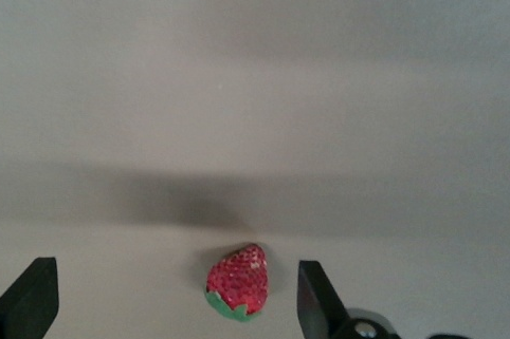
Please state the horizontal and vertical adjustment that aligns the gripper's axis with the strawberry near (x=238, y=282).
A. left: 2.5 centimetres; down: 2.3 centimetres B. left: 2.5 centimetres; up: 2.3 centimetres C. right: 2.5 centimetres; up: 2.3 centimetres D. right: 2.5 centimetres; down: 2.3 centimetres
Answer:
D
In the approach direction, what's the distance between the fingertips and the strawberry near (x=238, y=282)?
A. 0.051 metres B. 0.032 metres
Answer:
B
